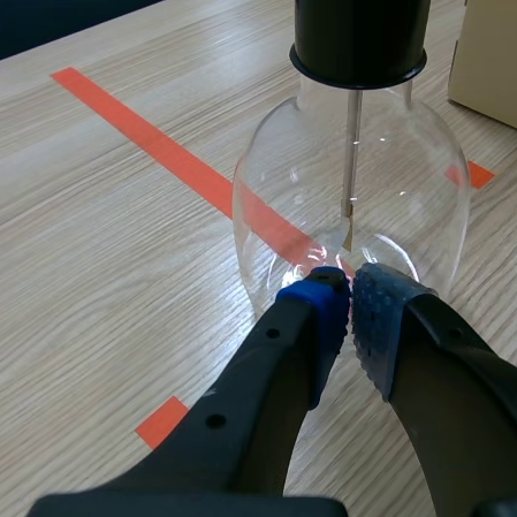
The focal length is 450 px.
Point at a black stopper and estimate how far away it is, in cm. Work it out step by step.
Location: (357, 27)
Edge pixels: (295, 35), (424, 35)
Span in the image = 424 - 295 = 129 px
Physical span ≈ 3.5 cm
Depth = focal length × physical span / span in the image = 450 × 3.5 / 129 = 12.2 cm
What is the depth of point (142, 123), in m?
0.320
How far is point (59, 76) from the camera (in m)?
0.370
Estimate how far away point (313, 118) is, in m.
0.137
